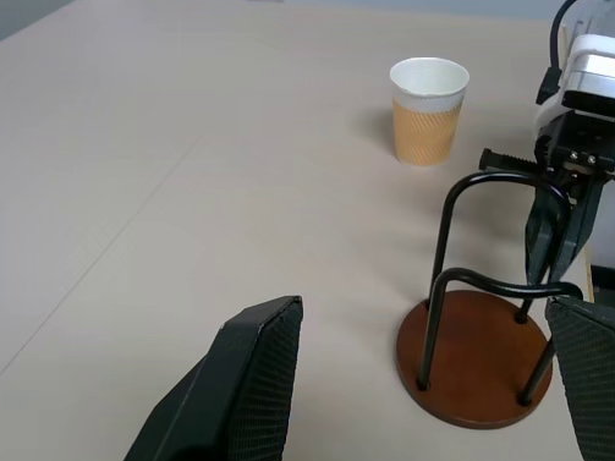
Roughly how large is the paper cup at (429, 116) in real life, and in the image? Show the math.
Real span ~ 10.1 cm
Edges: (429, 58), (429, 164)
Span in pixels = 164 - 58 = 106 px
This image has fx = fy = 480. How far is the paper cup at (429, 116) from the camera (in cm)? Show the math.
Depth = focal length * real span / span in pixels = 480 * 10.1 / 106 = 45.7 cm
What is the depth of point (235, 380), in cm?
6.7
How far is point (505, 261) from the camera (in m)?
0.39
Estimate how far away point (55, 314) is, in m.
0.37
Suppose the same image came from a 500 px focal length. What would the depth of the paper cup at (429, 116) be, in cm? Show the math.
Depth = focal length * real span / span in pixels = 500 * 10.1 / 106 = 47.6 cm
